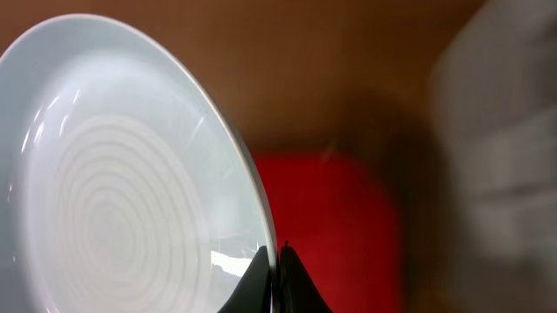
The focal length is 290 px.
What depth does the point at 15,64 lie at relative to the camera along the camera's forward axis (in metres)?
0.127

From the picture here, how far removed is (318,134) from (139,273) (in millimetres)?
151

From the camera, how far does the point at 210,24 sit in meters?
0.260

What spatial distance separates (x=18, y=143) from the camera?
14.4cm

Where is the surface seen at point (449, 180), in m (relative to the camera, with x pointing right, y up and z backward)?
(0.116, -0.016, -0.194)

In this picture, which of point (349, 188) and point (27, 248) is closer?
point (27, 248)

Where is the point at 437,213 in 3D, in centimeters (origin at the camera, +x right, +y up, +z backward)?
(10.8, -3.9, -19.3)

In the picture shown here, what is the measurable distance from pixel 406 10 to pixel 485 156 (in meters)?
0.121

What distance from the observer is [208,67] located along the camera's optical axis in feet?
0.836

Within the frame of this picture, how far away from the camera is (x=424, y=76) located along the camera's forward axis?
206 millimetres

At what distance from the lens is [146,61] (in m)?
0.110

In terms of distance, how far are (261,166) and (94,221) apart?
125mm

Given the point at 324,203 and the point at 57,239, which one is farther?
the point at 324,203

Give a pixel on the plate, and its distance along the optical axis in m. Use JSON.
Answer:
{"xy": [129, 174], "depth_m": 0.121}

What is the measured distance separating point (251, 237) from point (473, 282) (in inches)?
6.60

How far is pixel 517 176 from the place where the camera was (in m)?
0.183

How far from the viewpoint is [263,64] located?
24.1 cm

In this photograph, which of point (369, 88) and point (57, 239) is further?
point (369, 88)
